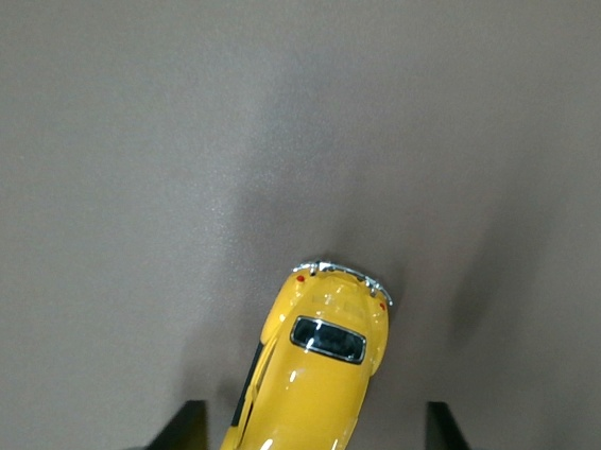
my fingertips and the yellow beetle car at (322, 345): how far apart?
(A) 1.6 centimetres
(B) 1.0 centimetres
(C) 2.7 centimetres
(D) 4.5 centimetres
D
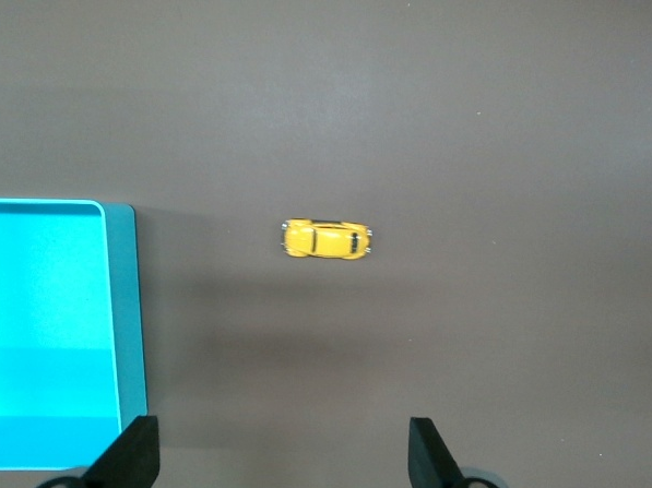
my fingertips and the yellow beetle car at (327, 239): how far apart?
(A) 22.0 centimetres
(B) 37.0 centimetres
B
